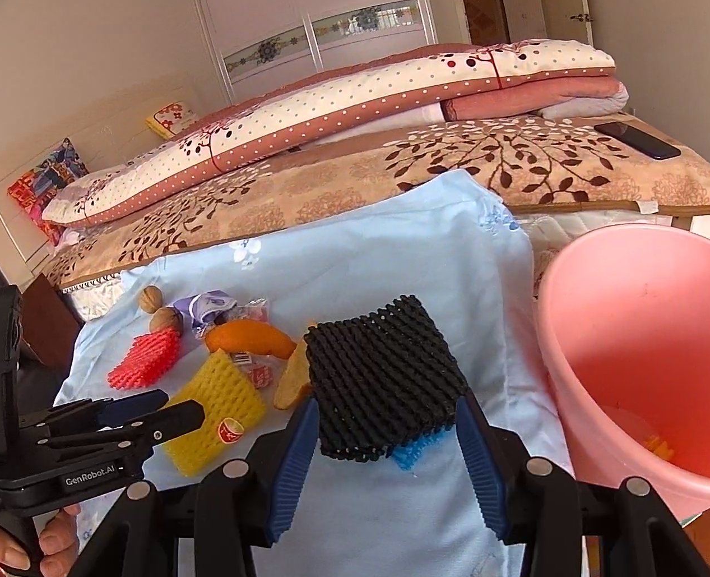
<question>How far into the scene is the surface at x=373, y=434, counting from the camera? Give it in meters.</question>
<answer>0.150m or so.</answer>
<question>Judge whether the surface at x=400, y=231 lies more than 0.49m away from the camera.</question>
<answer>No.</answer>
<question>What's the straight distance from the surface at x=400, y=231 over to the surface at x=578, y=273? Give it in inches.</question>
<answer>Looks like 7.0in.</answer>
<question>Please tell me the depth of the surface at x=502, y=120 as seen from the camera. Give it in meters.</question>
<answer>Around 0.541m.</answer>
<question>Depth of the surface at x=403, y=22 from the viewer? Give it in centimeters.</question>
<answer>Approximately 190.0cm.</answer>
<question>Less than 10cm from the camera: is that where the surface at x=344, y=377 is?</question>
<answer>No.</answer>
